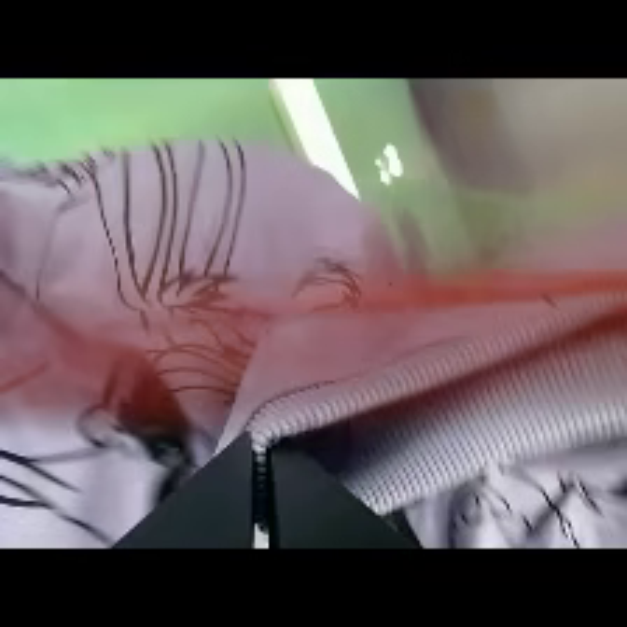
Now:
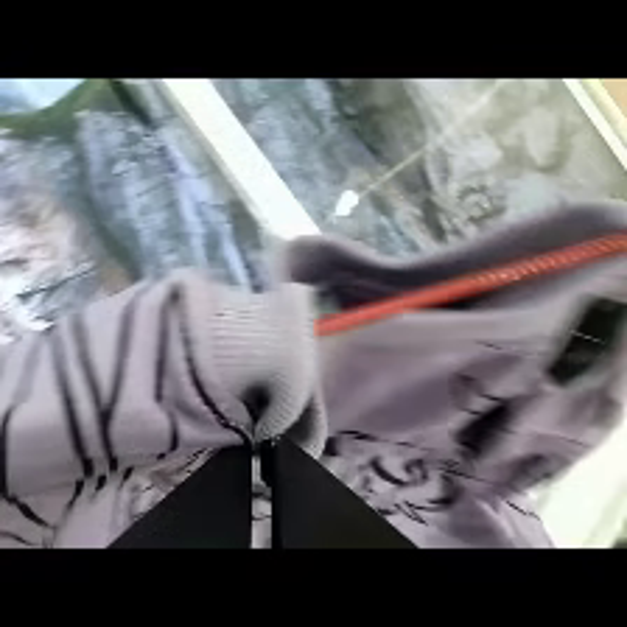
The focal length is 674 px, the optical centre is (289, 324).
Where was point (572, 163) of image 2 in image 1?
out of view
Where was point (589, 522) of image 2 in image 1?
out of view
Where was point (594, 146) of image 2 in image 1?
out of view
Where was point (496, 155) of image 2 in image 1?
out of view
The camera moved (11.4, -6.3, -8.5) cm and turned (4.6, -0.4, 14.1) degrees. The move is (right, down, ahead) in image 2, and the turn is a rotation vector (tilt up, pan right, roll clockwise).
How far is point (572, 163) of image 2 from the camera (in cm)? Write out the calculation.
Match in image 1: out of view, so can't triangulate
Depth ~ 73.3 cm
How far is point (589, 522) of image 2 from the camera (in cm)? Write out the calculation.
Match in image 1: out of view, so can't triangulate
Depth ~ 55.6 cm
